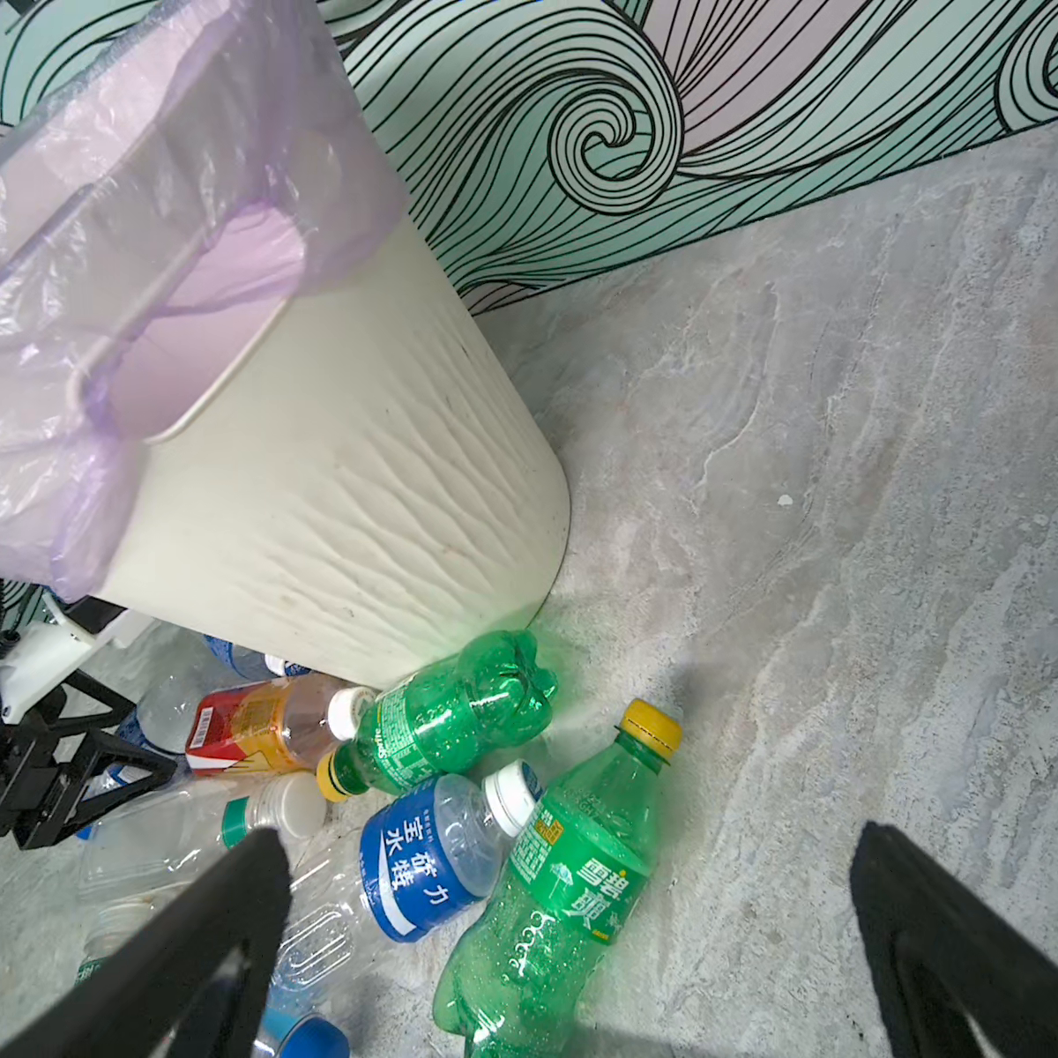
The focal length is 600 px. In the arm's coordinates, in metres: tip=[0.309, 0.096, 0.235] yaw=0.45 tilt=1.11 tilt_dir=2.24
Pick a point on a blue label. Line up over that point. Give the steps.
Blue label: pixel (416, 894)
Going straight down, the gripper lands at: (774, 919)
Error right in the picture ≈ -0.160 m
Error up in the picture ≈ 0.012 m
Picture right, in the arm's axes = (cos(yaw), sin(yaw)) = (cos(0.45), sin(0.45)) = (0.900, 0.435)
Picture up, in the arm's axes = (-sin(yaw), cos(yaw)) = (-0.435, 0.900)
Move = error right × picture right + error up × picture up = -0.160 × (0.900, 0.435) + 0.012 × (-0.435, 0.900) = (-0.149, -0.059) m
Target = tip + move = (0.309, 0.096) + (-0.149, -0.059) = (0.160, 0.037) m
Distance to move = √((-0.149)² + (-0.059)²) = 0.160 m
Lined up before the move (within 0.02 m)? 0.160 ≥ 0.02, so no
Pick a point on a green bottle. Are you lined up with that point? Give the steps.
Green bottle: pixel (528, 953)
Going straight down, the gripper lands at: (774, 919)
Error right in the picture ≈ -0.096 m
Error up in the picture ≈ -0.011 m
Picture right, in the arm's axes = (cos(yaw), sin(yaw)) = (cos(0.45), sin(0.45)) = (0.900, 0.435)
Picture up, in the arm's axes = (-sin(yaw), cos(yaw)) = (-0.435, 0.900)
Move = error right × picture right + error up × picture up = -0.096 × (0.900, 0.435) + (-0.011) × (-0.435, 0.900) = (-0.082, -0.052) m
Target = tip + move = (0.309, 0.096) + (-0.082, -0.052) = (0.227, 0.044) m
Distance to move = √((-0.082)² + (-0.052)²) = 0.097 m
Lined up (within 0.02 m)? 0.097 ≥ 0.02, so no
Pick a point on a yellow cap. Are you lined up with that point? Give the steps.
Yellow cap: pixel (645, 721)
Going straight down, the gripper lands at: (774, 919)
Error right in the picture ≈ -0.039 m
Error up in the picture ≈ 0.076 m
Picture right, in the arm's axes = (cos(yaw), sin(yaw)) = (cos(0.45), sin(0.45)) = (0.900, 0.435)
Picture up, in the arm's axes = (-sin(yaw), cos(yaw)) = (-0.435, 0.900)
Move = error right × picture right + error up × picture up = -0.039 × (0.900, 0.435) + 0.076 × (-0.435, 0.900) = (-0.068, 0.051) m
Target = tip + move = (0.309, 0.096) + (-0.068, 0.051) = (0.241, 0.147) m
Distance to move = √((-0.068)² + 0.051²) = 0.085 m
Lined up (within 0.02 m)? 0.085 ≥ 0.02, so no
